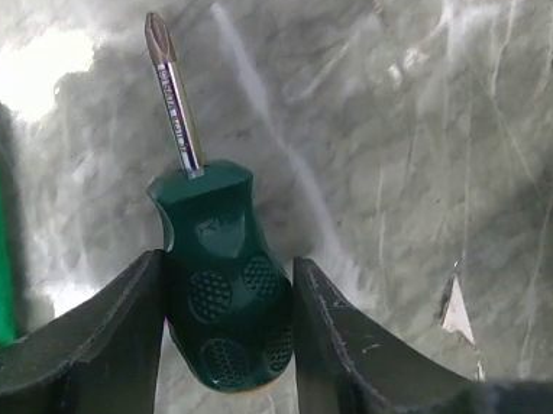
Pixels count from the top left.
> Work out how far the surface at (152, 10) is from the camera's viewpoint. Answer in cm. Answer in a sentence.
Measured from the camera, the surface at (152, 10) is 14.2 centimetres away.
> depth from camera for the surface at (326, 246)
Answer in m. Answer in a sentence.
From where the picture was taken, the surface at (326, 246) is about 0.173 metres away.
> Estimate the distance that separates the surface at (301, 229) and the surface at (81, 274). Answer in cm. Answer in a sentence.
The distance separating the surface at (301, 229) and the surface at (81, 274) is roughly 6.5 centimetres.
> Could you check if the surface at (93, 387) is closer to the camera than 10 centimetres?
yes
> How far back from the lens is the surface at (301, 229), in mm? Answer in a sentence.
The distance between the lens and the surface at (301, 229) is 170 millimetres.
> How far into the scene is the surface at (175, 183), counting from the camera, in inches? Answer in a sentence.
Along the camera's viewing axis, the surface at (175, 183) is 5.3 inches out.
